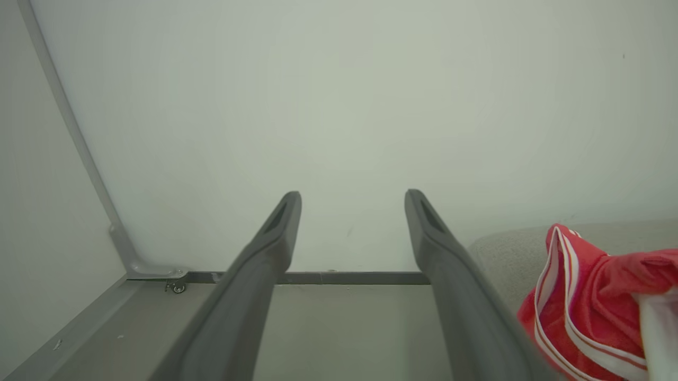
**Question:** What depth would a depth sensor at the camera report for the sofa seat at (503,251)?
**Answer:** 0.385 meters

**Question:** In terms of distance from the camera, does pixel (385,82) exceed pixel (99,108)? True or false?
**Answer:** false

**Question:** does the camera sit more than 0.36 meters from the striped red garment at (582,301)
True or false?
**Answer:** false

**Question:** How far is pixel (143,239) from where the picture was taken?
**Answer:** 0.896 meters

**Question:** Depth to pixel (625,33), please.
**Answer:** 0.464 meters

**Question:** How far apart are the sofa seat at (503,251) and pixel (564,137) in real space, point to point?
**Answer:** 0.394 meters

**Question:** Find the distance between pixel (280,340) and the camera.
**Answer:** 0.699 meters

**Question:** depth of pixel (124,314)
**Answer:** 0.822 meters

